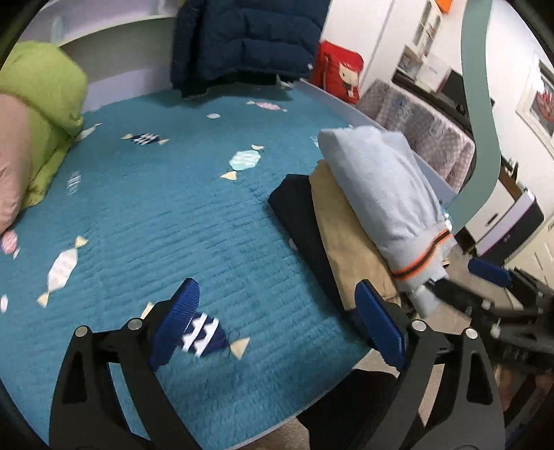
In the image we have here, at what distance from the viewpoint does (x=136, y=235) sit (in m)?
0.307

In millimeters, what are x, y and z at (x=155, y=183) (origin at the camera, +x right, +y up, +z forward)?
(-256, 84, 389)

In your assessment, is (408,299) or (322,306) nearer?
(408,299)

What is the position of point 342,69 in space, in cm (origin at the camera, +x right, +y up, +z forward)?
(40.0, 95.6, 101.8)

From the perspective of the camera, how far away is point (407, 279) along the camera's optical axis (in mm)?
223

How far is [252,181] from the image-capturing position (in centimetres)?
44.9

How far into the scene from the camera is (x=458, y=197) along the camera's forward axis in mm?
544

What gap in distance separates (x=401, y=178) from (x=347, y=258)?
0.154 m

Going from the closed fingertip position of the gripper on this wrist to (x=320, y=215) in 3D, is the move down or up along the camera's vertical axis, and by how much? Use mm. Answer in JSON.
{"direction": "up", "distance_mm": 47}

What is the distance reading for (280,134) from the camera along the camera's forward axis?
62.0 cm

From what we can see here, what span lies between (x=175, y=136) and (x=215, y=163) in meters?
0.185

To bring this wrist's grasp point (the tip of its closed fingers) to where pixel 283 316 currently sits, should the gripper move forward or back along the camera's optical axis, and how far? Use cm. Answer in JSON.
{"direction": "forward", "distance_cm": 15.1}

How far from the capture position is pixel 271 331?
0.870ft

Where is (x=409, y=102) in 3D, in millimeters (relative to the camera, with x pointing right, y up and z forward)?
(490, 453, 589)

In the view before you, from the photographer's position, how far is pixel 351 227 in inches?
10.52

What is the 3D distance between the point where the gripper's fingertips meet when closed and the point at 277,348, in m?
0.179

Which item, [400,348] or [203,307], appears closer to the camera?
[400,348]

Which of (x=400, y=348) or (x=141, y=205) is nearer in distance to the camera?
(x=400, y=348)

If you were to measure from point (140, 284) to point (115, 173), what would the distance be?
29.9cm

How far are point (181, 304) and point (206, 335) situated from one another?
0.637 feet

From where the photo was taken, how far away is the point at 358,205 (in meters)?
0.246

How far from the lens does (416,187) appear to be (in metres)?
0.298

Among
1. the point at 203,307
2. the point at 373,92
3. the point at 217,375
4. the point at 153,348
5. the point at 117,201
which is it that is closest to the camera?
the point at 153,348

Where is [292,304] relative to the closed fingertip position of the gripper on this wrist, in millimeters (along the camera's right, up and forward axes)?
(22, -82, 166)

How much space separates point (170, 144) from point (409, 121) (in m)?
0.820

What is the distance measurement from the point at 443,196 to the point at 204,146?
797 mm

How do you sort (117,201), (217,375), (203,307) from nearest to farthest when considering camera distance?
(217,375)
(203,307)
(117,201)
